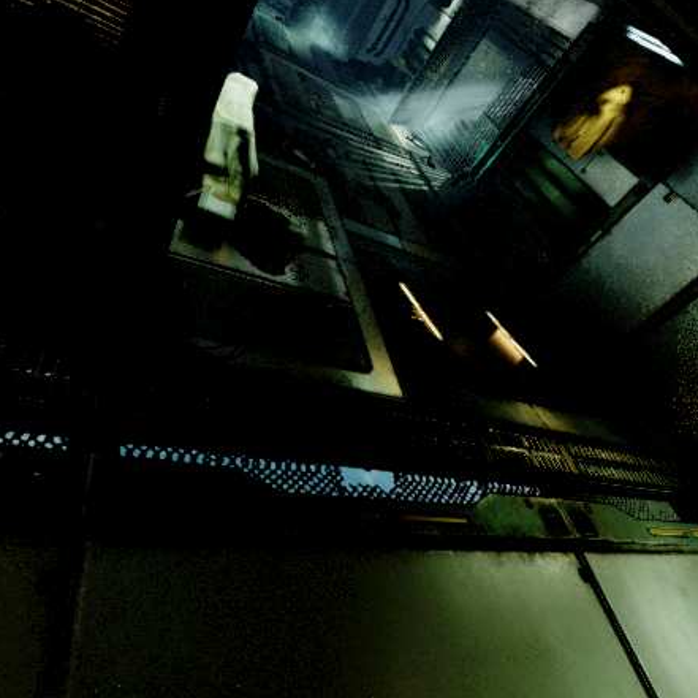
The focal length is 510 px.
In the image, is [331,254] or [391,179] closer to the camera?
[331,254]

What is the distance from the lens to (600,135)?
8672 millimetres

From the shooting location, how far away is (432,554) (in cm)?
340

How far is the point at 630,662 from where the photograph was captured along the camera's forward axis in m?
3.75

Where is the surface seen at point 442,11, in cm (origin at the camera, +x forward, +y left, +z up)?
(1365, -267, 968)

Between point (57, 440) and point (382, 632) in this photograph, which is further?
point (57, 440)

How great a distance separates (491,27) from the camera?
11939mm

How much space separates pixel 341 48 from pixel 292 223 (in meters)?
14.5

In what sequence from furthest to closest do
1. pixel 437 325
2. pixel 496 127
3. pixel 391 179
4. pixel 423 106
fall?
1. pixel 423 106
2. pixel 496 127
3. pixel 391 179
4. pixel 437 325

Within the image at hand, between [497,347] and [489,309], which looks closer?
[497,347]

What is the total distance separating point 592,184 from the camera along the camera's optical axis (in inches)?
345

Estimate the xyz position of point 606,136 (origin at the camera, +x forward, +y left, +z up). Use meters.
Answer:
(8.57, -4.41, 3.68)

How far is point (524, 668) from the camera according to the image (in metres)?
3.24

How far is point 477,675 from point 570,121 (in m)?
9.32

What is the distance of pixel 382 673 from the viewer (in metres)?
2.74

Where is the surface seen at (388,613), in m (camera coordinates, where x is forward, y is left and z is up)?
(2.97, -0.21, -1.42)

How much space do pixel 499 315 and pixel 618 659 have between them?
463 cm

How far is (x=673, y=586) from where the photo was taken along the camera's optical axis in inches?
181

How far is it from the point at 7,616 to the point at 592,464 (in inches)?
191

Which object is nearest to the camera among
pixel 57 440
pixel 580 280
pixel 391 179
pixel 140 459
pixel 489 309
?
pixel 140 459

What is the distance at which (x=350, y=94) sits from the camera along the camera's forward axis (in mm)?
12600

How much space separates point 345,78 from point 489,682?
14.1 meters

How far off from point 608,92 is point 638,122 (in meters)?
0.98
